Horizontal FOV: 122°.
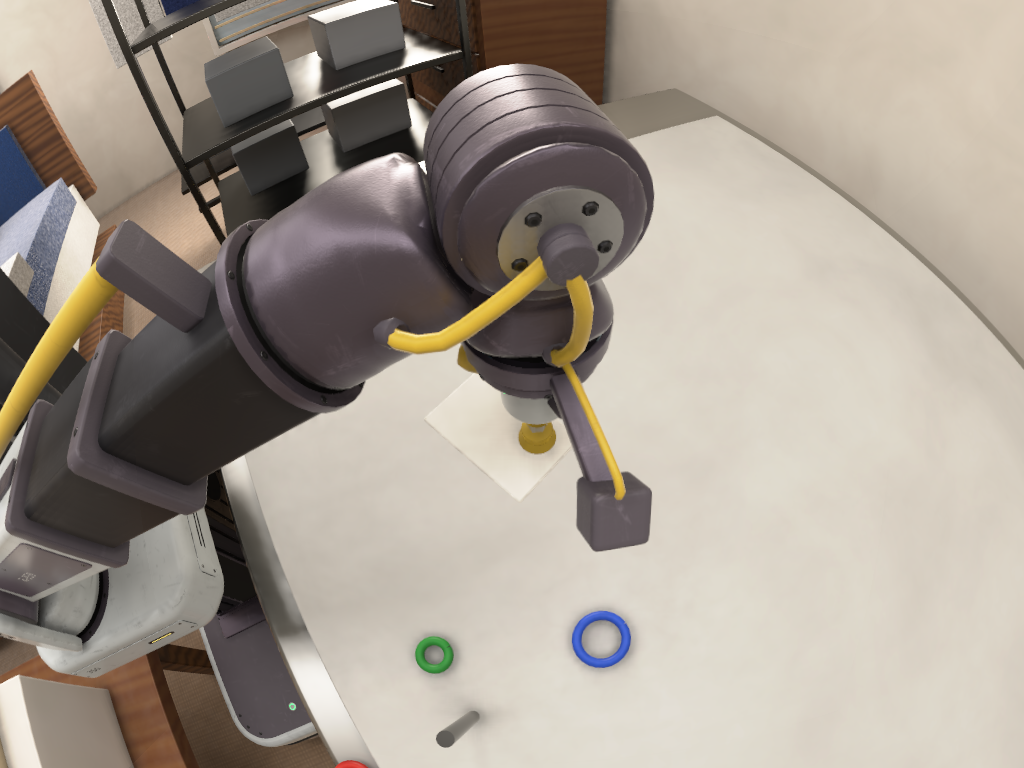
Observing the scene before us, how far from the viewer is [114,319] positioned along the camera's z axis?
1.745 m

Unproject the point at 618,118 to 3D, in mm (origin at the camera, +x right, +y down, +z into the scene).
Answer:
(299, -745, 1192)

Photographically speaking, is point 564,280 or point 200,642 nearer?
point 564,280

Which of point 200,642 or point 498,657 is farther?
point 200,642

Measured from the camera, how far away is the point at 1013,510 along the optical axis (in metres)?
0.515

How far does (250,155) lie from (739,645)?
6.330 feet

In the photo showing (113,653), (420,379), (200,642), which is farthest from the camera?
(200,642)

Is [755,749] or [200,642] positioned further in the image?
[200,642]

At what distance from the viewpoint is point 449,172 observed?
125mm

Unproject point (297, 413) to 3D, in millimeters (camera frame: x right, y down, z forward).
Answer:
(-86, 12, 180)

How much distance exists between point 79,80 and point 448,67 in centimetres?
283.6

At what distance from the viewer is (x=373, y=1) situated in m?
1.283

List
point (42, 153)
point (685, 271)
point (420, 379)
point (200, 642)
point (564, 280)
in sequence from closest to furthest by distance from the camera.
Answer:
1. point (564, 280)
2. point (420, 379)
3. point (685, 271)
4. point (200, 642)
5. point (42, 153)

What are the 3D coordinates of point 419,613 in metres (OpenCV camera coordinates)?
(-0.115, 0.285, 0.546)

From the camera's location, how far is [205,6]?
2.689ft

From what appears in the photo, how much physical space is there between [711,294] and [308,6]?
3481mm

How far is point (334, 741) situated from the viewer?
459 mm

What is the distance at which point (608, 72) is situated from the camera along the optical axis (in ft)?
5.588

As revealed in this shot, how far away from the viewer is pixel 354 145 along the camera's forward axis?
1652 millimetres

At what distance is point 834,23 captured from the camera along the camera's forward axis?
2.687 ft

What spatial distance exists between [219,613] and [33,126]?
2.575 metres

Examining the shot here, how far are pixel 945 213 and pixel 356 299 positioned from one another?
143.4 cm

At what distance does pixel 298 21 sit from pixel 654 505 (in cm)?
373.6
